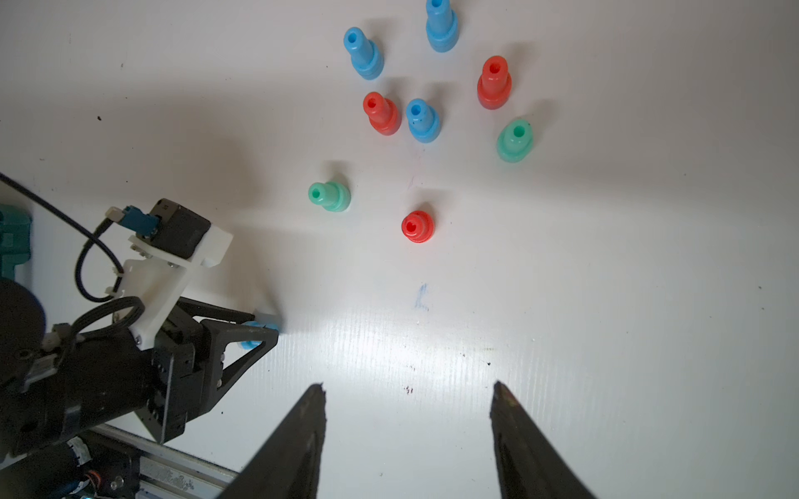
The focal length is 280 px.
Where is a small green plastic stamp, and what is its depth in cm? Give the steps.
Pixel: (514, 142)
Endpoints: (515, 120), (515, 162)
Size in pixels = 162 - 120 = 42 px
Physical size ≈ 3.2 cm
Distance from the camera = focal length × physical size / size in pixels = 280 × 3.2 / 42 = 21.3 cm
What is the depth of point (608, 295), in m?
0.220
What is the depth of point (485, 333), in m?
0.243
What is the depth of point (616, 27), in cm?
21.0
